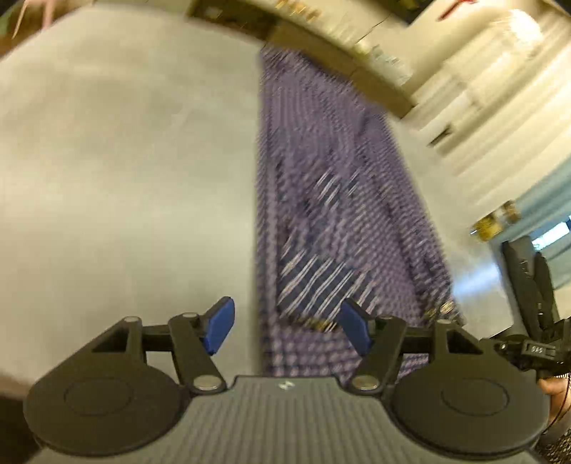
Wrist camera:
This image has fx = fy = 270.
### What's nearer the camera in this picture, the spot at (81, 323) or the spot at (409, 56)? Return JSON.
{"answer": "spot at (81, 323)"}

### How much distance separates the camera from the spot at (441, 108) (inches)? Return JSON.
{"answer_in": 58.2}

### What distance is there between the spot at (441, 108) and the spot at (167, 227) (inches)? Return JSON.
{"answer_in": 79.0}

